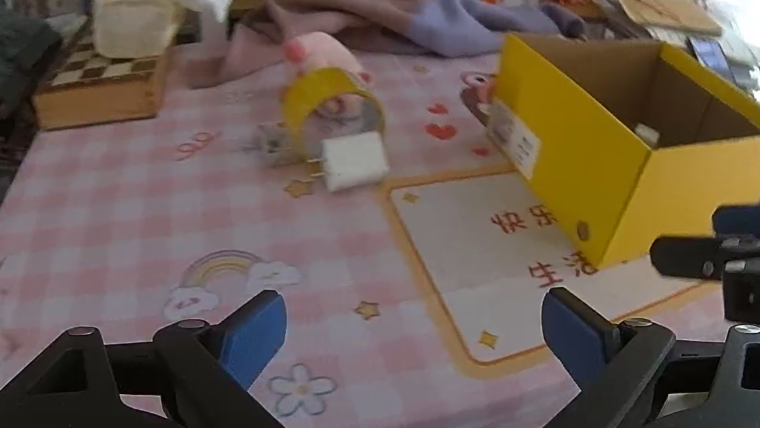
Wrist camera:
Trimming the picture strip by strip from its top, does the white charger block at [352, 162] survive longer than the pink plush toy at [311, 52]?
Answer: yes
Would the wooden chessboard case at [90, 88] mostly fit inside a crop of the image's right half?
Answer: no
